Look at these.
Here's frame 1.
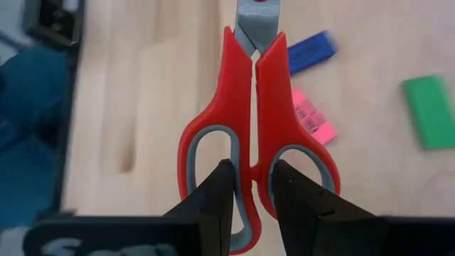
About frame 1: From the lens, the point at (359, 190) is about fifteen centimetres away.
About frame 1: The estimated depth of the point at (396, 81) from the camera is sixteen centimetres.
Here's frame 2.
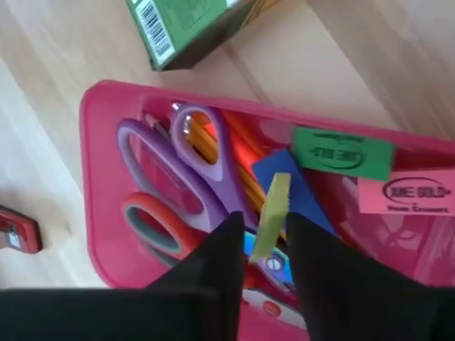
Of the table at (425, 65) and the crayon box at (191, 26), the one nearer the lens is the table.
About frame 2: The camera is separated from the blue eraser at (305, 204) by fourteen centimetres.
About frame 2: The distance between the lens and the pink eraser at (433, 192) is twelve centimetres.
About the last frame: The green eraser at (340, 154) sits fourteen centimetres from the camera.
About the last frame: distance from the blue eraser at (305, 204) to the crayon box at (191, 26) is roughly ten centimetres
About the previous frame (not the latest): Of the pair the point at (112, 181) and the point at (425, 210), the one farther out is the point at (112, 181).
